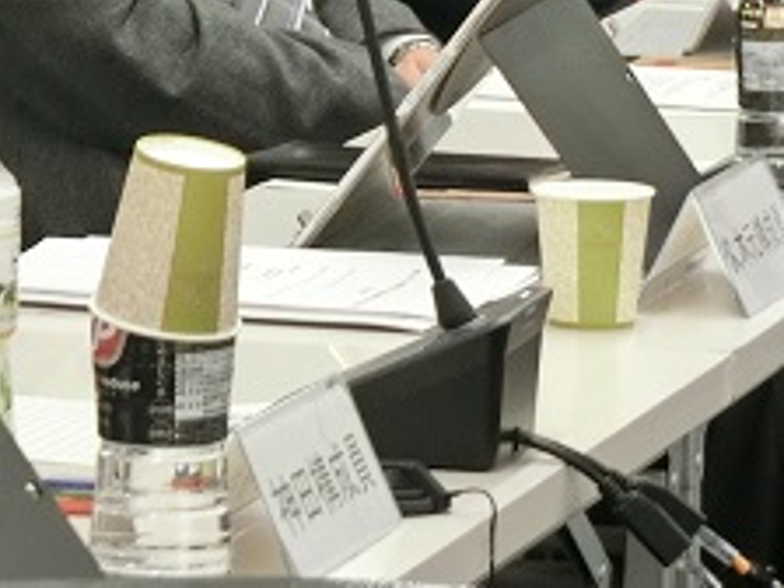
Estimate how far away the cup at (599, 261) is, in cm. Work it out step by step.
Opposite edges: (591, 179), (591, 329)
Actual size: about 8.5 cm
Size in pixels = 329 - 179 = 150 px
Focal length: about 8070 px
Distance from the camera = focal length * actual size / size in pixels = 8070 * 8.5 / 150 = 457.3 cm
